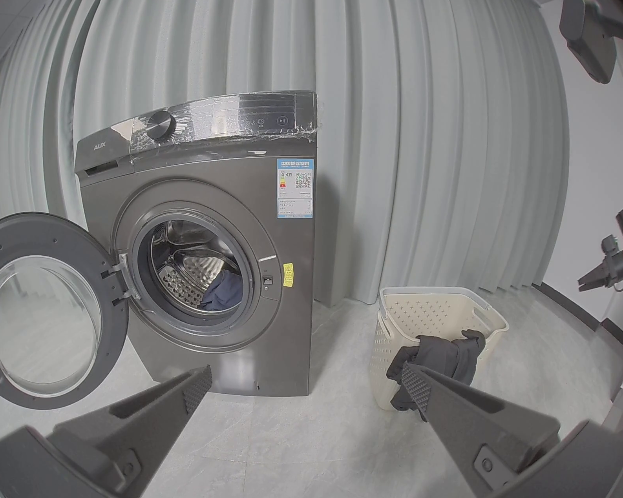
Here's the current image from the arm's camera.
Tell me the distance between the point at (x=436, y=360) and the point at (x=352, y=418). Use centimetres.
35.6cm.

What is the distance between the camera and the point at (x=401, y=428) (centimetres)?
47.3cm.

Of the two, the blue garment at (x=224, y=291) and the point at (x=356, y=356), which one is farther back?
The point at (x=356, y=356).

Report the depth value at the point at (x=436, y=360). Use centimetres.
38.4cm.

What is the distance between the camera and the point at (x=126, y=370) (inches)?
22.3in.

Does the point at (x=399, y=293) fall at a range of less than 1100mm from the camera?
Yep.

